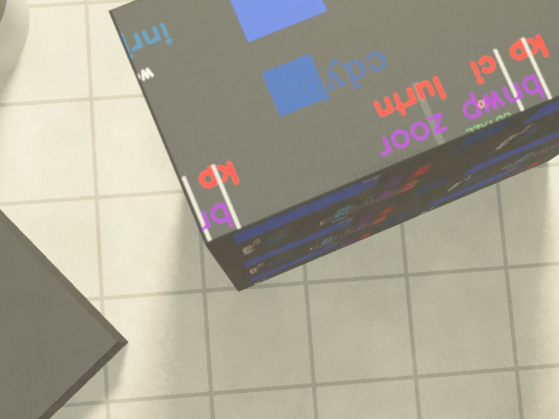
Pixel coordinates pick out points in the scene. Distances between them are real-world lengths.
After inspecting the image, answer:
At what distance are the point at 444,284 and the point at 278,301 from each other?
7.9 centimetres

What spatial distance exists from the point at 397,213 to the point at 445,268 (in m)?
0.08

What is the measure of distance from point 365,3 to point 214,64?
4.1cm

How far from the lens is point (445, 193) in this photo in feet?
1.30

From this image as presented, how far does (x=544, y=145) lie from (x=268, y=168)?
0.537 ft

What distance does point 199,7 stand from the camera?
0.812 feet

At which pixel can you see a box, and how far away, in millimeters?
(391, 91), 245 millimeters

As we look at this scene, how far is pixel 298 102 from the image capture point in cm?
24.4

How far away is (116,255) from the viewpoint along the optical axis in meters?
0.46

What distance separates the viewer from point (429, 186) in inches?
13.16

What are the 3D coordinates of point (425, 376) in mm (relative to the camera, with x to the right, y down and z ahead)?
(68, 78, 456)

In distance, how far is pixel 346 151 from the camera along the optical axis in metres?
0.24

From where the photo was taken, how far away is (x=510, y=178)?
1.537 feet

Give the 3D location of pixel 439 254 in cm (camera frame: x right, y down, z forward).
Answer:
(7.6, 2.2, 46.3)

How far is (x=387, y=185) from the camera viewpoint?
27.7cm
